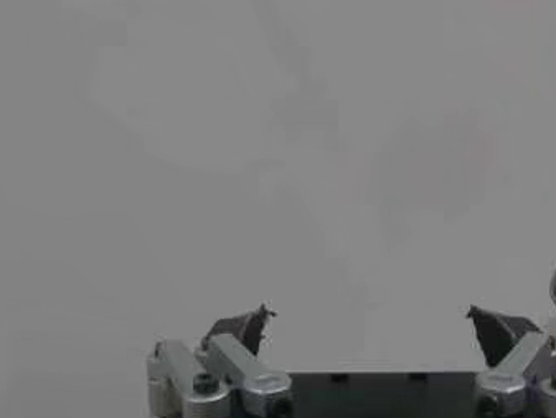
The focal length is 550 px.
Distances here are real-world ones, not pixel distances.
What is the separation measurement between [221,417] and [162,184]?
1.738 ft

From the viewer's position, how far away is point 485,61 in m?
0.61

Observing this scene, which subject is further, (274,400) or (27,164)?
(27,164)

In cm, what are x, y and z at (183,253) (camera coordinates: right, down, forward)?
(-11.0, 5.3, 67.0)

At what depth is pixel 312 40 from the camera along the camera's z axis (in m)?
0.63

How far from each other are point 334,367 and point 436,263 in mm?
178

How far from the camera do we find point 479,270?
24.95 inches

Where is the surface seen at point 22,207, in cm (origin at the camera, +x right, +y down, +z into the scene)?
(-30.3, -0.2, 68.6)

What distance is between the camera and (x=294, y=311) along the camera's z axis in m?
0.66

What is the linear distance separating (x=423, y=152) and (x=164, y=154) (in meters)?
0.31

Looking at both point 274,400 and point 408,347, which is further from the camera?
point 408,347

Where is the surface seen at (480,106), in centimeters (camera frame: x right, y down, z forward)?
(23.7, -11.9, 61.3)

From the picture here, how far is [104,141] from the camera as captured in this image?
0.67m

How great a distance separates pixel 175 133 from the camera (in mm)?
657

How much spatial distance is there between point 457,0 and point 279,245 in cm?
35.3

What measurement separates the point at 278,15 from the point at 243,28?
0.141ft

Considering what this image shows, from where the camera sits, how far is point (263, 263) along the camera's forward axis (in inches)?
26.02

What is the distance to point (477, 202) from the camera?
62.4cm

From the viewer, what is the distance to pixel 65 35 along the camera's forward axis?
66.1 centimetres

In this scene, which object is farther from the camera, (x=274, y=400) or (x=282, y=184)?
(x=282, y=184)

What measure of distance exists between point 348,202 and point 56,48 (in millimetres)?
387
